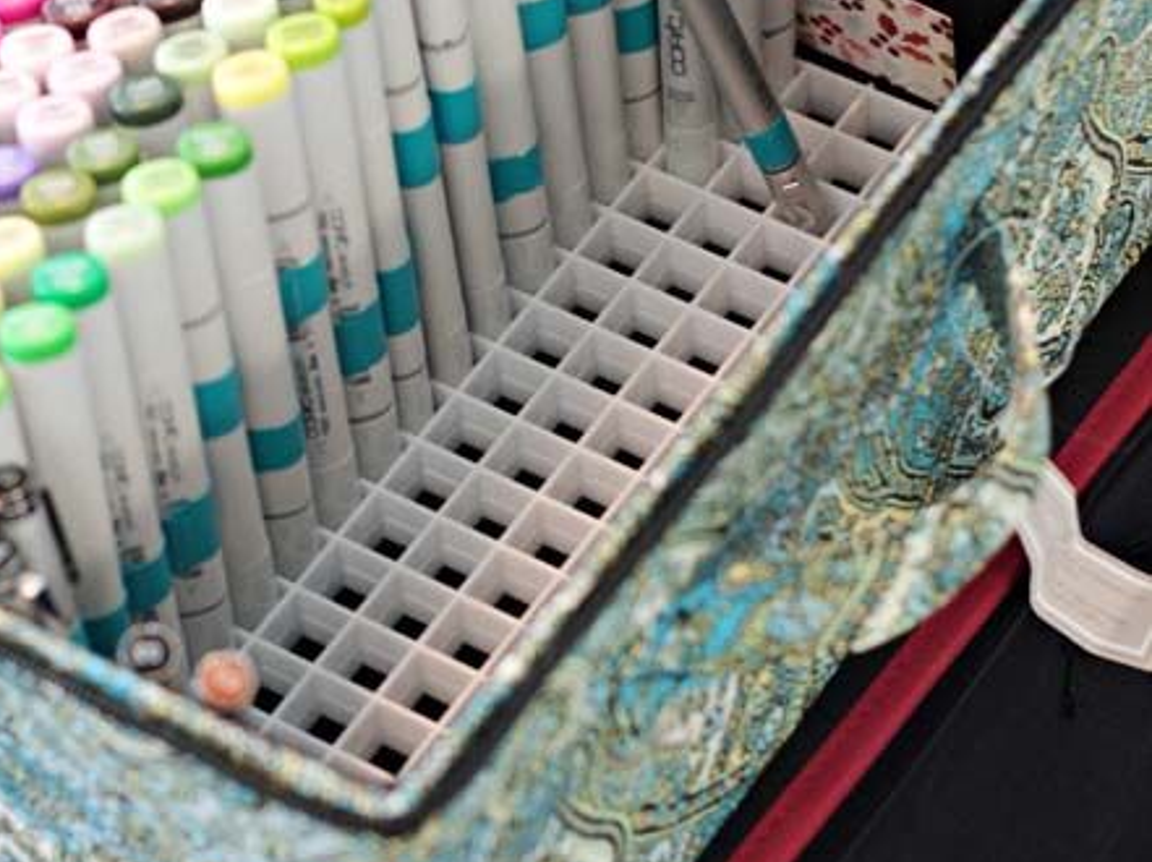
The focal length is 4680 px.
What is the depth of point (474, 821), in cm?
106.0
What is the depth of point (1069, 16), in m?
1.191
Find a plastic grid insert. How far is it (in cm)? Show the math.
Position in the image: (549, 442)
Opposite edges: (283, 740), (858, 87)
Size in the image = √((858 − 283)² + (740 − 87)²) = 870 px
True size ≈ 24.0 cm
Distance = focal length × true size ÷ size in the image = 4680 × 24.0 ÷ 870 = 129.1 cm
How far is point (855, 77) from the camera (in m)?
1.395
